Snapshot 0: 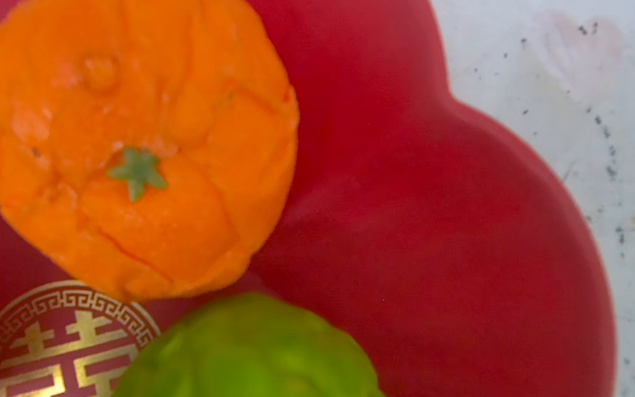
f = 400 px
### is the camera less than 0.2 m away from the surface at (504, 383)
yes

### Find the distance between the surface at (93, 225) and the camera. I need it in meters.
The camera is separated from the surface at (93, 225) by 0.068 m.

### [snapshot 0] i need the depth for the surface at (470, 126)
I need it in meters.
The distance between the lens and the surface at (470, 126) is 0.095 m.

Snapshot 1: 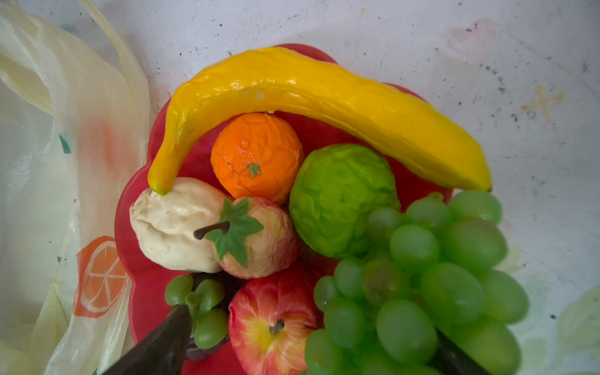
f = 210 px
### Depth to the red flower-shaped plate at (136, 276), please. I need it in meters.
The red flower-shaped plate at (136, 276) appears at a camera distance of 0.169 m.

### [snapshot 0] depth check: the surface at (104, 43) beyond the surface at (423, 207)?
no

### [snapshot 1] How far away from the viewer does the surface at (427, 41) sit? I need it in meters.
The camera is separated from the surface at (427, 41) by 0.169 m.

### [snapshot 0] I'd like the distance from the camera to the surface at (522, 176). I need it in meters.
The distance between the lens and the surface at (522, 176) is 0.096 m.

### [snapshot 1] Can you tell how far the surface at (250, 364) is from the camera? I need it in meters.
The image puts the surface at (250, 364) at a depth of 0.123 m.

